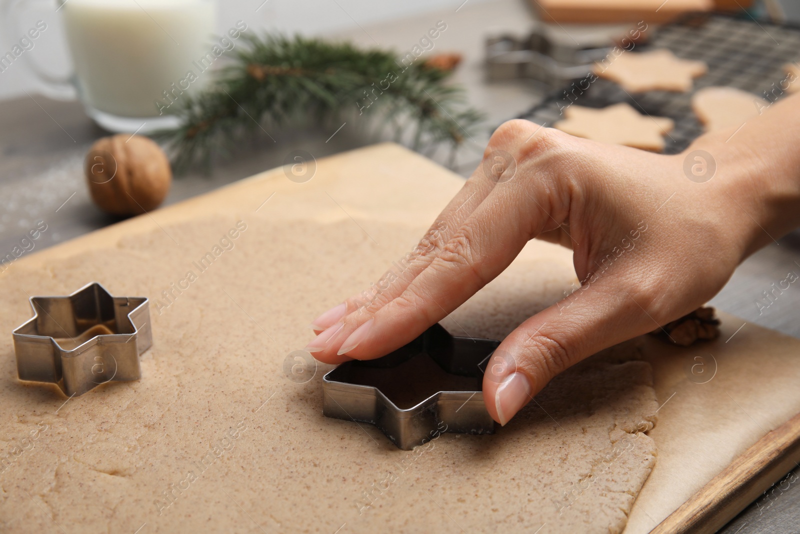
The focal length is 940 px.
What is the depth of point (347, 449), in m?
0.311
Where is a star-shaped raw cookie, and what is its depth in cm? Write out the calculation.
Location: (616, 126)
Edges: (555, 123), (667, 131)
Apparent size = √((667 − 555)² + (131 − 123)²) = 112 px
True size ≈ 5.6 cm
Distance = focal length × true size / apparent size = 940 × 5.6 / 112 = 47.0 cm
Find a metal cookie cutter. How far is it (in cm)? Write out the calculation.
Location: (415, 388)
Edges: (322, 401), (482, 379)
Apparent size = √((482 − 322)² + (401 − 379)²) = 162 px
True size ≈ 5.6 cm
Distance = focal length × true size / apparent size = 940 × 5.6 / 162 = 32.5 cm
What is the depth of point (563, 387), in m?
0.331
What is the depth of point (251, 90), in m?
0.479
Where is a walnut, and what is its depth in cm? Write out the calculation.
Location: (127, 174)
Edges: (85, 160), (169, 189)
Apparent size = √((169 − 85)² + (189 − 160)²) = 89 px
True size ≈ 3.9 cm
Distance = focal length × true size / apparent size = 940 × 3.9 / 89 = 41.2 cm
